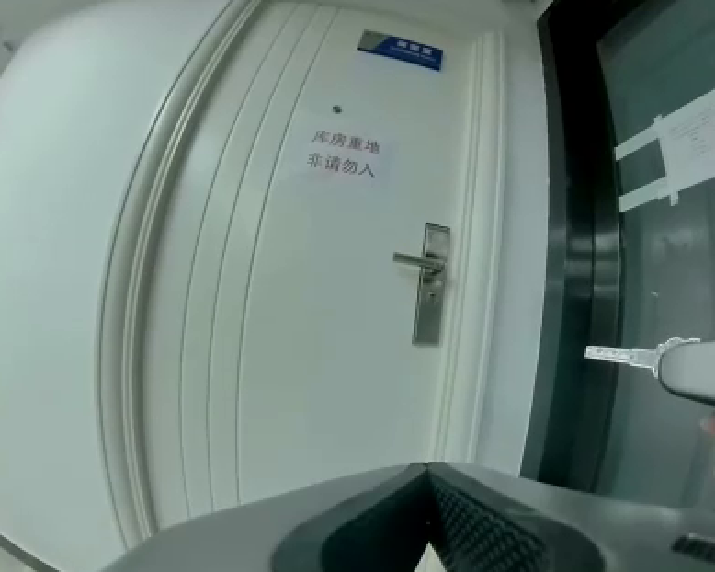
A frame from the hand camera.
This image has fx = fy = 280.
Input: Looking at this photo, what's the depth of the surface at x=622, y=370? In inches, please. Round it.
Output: Looks like 19 inches.
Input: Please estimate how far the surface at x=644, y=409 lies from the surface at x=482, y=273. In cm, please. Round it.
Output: approx 56 centimeters
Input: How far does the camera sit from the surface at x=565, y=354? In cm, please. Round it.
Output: 60 centimeters, roughly.
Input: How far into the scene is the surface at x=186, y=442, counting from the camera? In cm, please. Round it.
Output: About 65 centimeters from the camera.
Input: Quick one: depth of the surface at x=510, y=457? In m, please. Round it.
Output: About 0.63 meters.
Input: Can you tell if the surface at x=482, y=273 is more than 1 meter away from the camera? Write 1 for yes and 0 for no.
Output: 0
